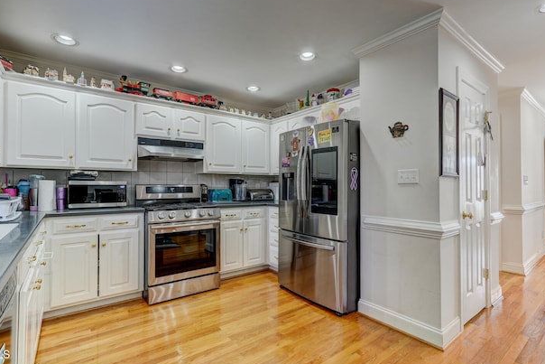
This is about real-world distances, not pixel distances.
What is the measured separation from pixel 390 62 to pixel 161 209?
255cm

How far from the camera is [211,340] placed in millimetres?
2192

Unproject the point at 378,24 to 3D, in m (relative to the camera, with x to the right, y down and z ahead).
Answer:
(0.84, -1.25, 2.28)

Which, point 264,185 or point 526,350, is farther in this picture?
point 264,185

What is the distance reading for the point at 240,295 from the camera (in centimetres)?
304

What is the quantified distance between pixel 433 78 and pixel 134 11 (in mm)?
2272

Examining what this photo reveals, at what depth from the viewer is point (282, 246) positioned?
3271 millimetres

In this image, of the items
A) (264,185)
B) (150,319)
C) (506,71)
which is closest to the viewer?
(150,319)

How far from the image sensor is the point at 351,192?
8.52 feet

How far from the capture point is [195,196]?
3.76 meters

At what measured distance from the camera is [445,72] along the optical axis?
221 centimetres

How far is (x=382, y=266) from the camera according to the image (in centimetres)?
249

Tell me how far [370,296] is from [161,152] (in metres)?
2.60

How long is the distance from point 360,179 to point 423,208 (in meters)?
0.61

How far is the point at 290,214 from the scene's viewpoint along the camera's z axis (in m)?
3.16

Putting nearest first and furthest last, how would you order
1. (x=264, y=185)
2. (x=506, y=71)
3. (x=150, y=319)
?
1. (x=150, y=319)
2. (x=506, y=71)
3. (x=264, y=185)

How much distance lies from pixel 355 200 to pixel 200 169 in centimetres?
207

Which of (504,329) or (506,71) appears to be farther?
(506,71)

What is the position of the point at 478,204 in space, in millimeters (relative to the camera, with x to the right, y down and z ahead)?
(1884, 206, 2643)

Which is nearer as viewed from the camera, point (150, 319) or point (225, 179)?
point (150, 319)

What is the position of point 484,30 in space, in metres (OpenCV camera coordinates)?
(1.71, -1.22, 2.32)

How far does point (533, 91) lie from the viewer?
151 inches

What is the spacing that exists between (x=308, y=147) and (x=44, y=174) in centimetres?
273
